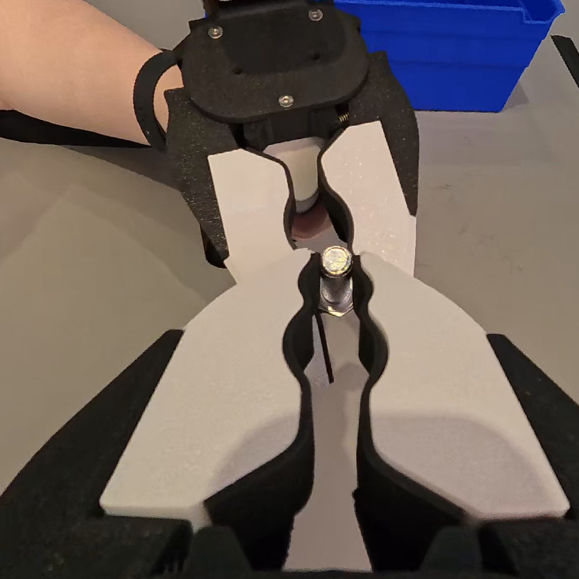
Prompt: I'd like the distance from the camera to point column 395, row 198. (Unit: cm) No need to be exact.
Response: Roughly 16 centimetres

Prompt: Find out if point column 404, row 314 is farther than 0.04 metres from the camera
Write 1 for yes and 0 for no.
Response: 1

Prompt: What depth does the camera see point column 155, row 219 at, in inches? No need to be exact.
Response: Roughly 14 inches

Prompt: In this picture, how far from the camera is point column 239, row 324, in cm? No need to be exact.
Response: Roughly 10 centimetres

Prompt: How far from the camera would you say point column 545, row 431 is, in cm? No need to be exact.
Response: Roughly 7 centimetres

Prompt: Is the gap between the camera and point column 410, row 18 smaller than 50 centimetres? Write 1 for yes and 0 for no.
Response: 1

